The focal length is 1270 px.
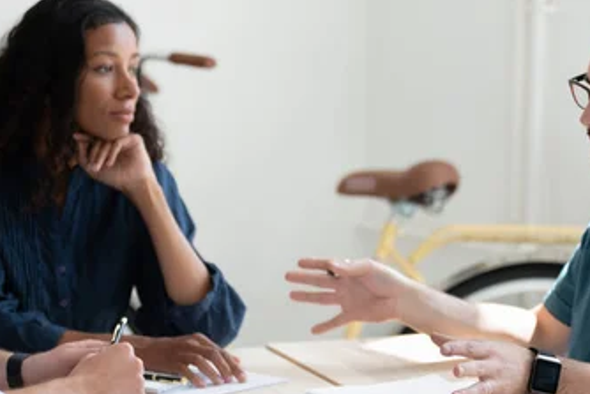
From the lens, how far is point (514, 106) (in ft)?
12.3

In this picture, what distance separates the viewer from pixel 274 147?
417cm

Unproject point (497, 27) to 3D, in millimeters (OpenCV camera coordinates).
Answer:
(605, -507, 3823)

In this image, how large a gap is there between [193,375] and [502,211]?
1.99m

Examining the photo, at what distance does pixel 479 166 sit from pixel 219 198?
2.72 feet

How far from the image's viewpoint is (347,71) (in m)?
4.31

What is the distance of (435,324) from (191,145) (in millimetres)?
1835

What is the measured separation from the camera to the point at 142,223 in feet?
8.53

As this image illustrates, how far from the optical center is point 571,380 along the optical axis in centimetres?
179

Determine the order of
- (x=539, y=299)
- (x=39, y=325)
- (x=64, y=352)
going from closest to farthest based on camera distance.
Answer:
(x=64, y=352)
(x=39, y=325)
(x=539, y=299)

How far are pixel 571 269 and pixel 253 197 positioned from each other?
1929mm

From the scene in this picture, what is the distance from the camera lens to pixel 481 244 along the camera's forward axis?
12.7 ft

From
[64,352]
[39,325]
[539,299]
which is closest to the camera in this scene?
[64,352]

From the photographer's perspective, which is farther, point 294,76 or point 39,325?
point 294,76

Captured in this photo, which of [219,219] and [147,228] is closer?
[147,228]

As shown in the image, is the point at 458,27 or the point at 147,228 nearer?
the point at 147,228

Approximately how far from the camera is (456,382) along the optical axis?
201 centimetres

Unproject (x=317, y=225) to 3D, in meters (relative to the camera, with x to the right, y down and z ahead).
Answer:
(0.07, 0.10, 4.30)

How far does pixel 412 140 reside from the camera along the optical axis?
13.7 ft

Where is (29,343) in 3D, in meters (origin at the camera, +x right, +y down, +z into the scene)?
(-0.48, 0.27, 2.30)

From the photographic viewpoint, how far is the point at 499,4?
3811 millimetres

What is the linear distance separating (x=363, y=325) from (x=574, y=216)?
0.86 metres

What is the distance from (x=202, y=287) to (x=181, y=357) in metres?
0.50
